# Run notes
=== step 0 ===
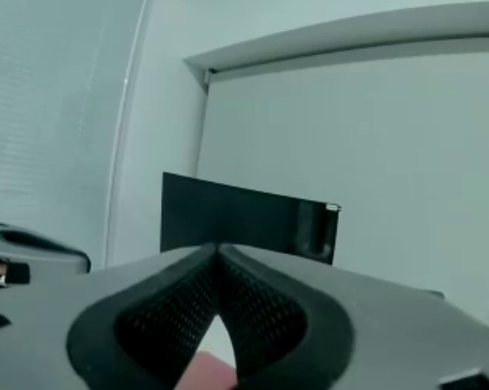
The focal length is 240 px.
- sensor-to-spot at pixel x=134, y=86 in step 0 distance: 89 cm
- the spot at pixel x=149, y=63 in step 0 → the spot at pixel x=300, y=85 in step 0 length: 70 cm
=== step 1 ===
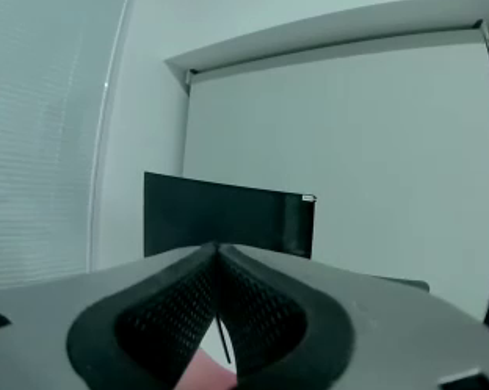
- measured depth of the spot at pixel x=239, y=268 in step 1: 9 cm
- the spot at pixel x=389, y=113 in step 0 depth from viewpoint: 74 cm
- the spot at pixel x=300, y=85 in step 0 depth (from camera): 90 cm
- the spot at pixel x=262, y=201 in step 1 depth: 57 cm
